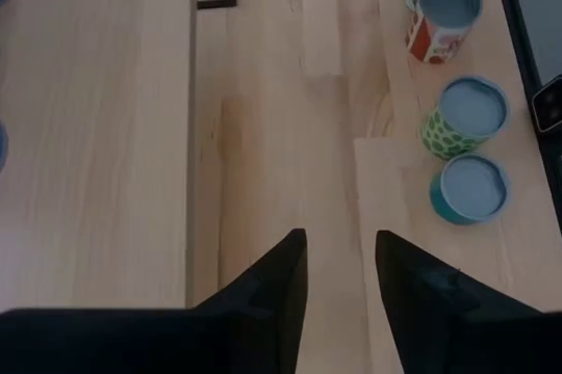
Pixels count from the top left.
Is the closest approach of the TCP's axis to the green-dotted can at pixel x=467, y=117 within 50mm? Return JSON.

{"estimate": false}

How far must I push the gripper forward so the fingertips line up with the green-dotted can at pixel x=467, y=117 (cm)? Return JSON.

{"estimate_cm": 21.3}

